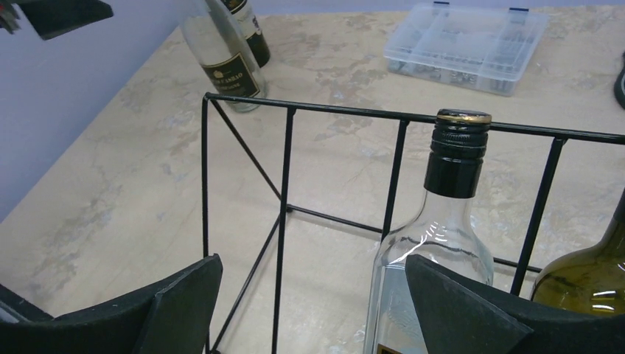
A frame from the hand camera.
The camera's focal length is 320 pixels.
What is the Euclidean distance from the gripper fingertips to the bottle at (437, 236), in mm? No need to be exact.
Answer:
About 84 mm from the bottle at (437, 236).
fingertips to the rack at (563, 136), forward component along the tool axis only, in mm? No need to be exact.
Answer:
Estimated 54 mm.
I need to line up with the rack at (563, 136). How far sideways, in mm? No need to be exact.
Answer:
133 mm right, approximately.
